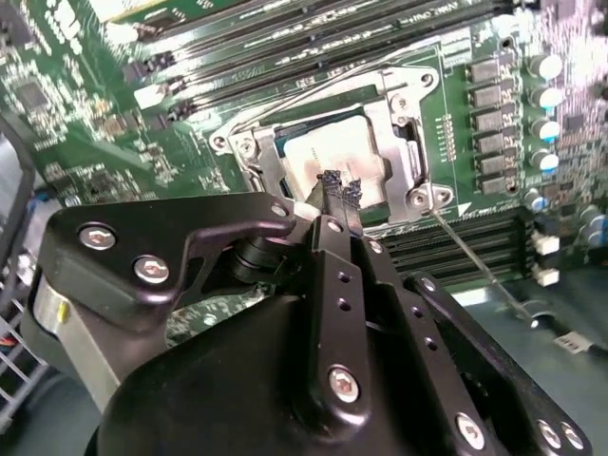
- the spot at pixel <83, 372> range from camera: 6.9 centimetres
- distance the spot at pixel <512, 386> to the spot at pixel <218, 218>: 8.1 centimetres
- the spot at pixel <512, 386> z-depth: 8.8 centimetres
- the spot at pixel <310, 215> depth (from camera): 13.4 centimetres
- the spot at pixel <175, 316> z-depth: 23.4 centimetres
- 3D distance between the spot at pixel <175, 316> and the spot at pixel <69, 46>: 15.4 centimetres
- the spot at pixel <276, 235> z-depth: 11.1 centimetres
